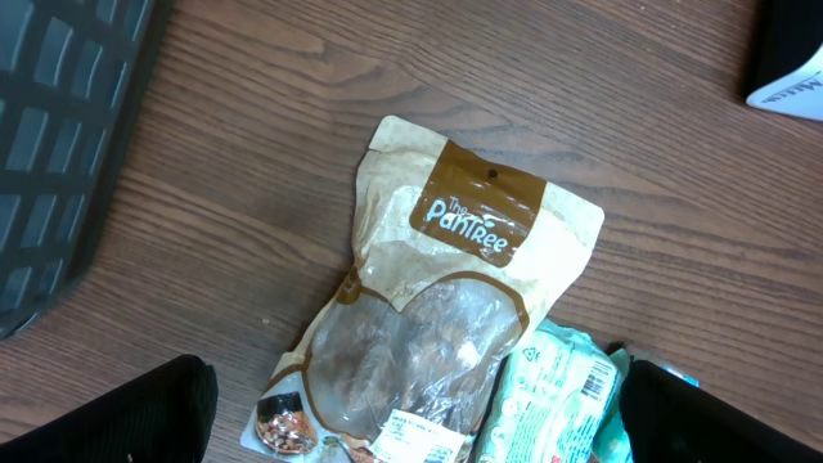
(1) Would the gripper still be short of the Pantree pouch located at 472,236 after advancing 10 inches in the direction it points? Reply YES or NO.
Solution: NO
